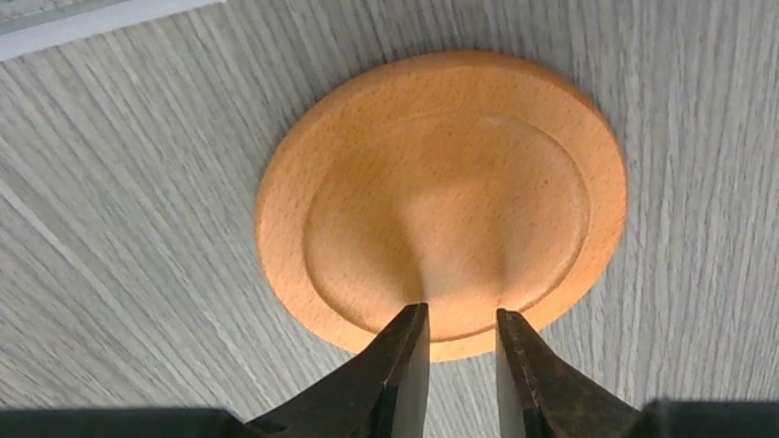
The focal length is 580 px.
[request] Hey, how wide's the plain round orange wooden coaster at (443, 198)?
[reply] approximately 8.5 centimeters
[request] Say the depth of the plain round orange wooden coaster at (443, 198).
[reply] approximately 13.0 centimeters
